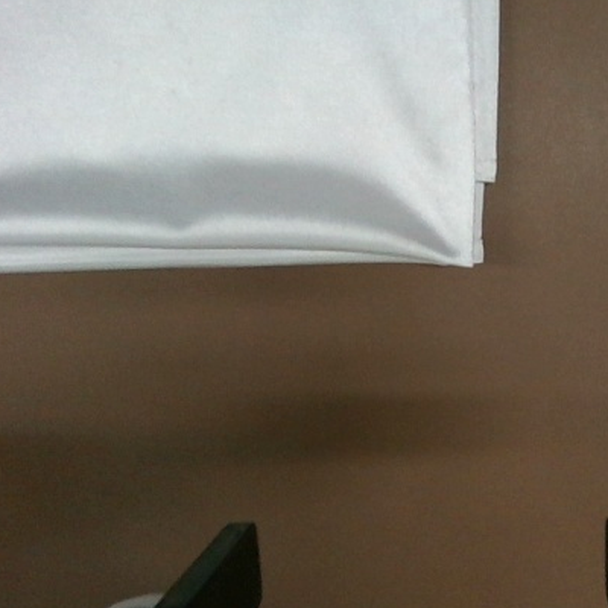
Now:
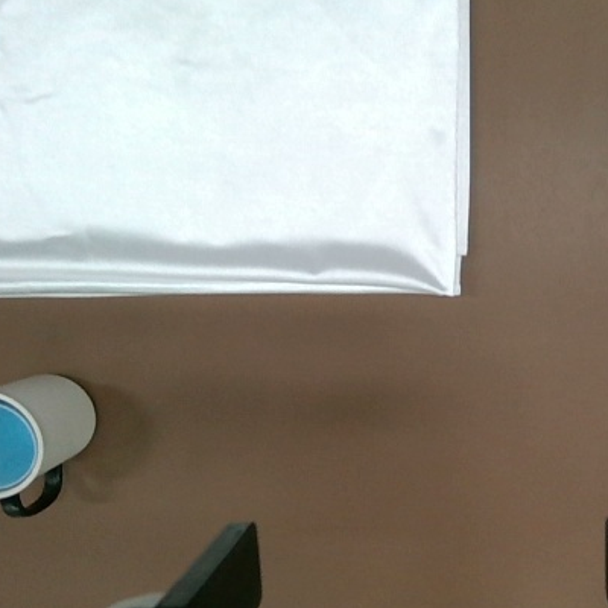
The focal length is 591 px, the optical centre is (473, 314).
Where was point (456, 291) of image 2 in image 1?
[475, 259]
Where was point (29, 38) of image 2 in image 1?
out of view
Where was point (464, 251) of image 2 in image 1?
[489, 174]
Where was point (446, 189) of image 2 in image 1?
[449, 41]
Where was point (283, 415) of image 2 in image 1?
[148, 502]
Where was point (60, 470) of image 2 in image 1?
out of view
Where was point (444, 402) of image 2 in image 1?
[455, 467]
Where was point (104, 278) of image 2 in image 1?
out of view
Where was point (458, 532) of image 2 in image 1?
out of view
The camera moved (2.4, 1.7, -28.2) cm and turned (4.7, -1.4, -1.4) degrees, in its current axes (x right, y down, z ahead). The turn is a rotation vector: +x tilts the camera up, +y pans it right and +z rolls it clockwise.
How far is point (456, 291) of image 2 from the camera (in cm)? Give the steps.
In image 1: (475, 259)
Lens distortion: small
With the camera's turn undone = (475, 259) rotated by (-4.7, 1.4, 1.4) degrees = (490, 308)
Shift in x = 490 - 456 = 34 px
Pixels from centre = 490 - 473 = 17 px
Depth = (focal length * move right - pixels from centre * move ahead) / shift = (591 * 2.4 - 17 * (-28.2)) / 34 = (1418.4 - (-479.4)) / 34 = 1897.8 / 34 = 55.8 cm
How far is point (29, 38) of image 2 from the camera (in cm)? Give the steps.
In image 1: out of view, so can't triangulate
Depth ≈ 53.3 cm
